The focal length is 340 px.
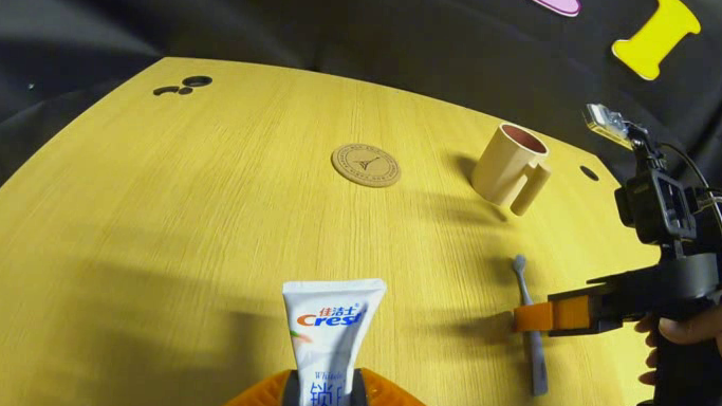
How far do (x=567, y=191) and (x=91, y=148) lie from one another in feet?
2.45

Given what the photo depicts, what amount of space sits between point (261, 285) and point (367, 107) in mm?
431

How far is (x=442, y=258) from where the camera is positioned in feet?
1.10

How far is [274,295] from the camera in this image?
249mm

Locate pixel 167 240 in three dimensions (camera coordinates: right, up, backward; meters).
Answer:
(-0.167, -0.035, -0.257)

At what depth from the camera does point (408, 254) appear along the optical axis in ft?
1.07

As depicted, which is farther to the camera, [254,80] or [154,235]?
[254,80]

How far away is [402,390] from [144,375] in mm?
175

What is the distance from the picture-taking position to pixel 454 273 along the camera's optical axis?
0.32 metres

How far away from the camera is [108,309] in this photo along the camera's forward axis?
188mm

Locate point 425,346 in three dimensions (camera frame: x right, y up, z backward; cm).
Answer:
(5.5, -13.0, -24.9)

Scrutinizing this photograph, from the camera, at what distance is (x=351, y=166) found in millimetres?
418

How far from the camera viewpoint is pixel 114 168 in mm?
303

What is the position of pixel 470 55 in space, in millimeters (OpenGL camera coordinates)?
(222, 333, -590)

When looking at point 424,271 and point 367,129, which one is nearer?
point 424,271

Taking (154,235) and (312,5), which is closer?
(154,235)

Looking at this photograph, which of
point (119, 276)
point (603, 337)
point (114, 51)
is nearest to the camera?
point (119, 276)

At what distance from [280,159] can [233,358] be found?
0.27 m

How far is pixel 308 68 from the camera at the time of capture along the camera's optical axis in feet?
2.08

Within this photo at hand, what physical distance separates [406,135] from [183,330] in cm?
43.6

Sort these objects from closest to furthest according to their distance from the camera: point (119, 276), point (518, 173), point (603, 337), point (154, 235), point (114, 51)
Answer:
1. point (119, 276)
2. point (154, 235)
3. point (603, 337)
4. point (518, 173)
5. point (114, 51)

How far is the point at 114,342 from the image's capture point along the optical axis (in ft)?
0.56

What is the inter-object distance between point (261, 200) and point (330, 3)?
1.481 ft
